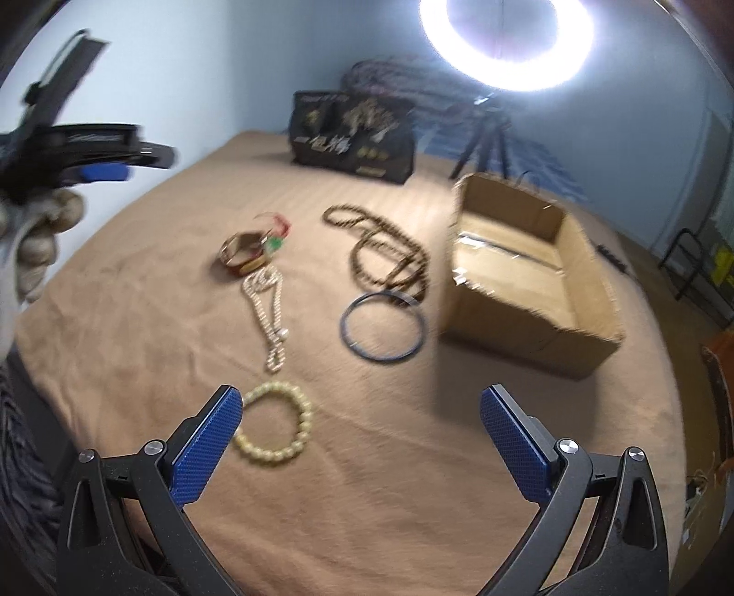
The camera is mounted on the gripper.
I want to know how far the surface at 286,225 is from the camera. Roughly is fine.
Approximately 335 millimeters
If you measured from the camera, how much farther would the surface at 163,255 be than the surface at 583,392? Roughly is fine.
Approximately 99 millimeters
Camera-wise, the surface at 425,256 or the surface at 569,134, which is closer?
The surface at 425,256
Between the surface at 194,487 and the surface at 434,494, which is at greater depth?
The surface at 434,494
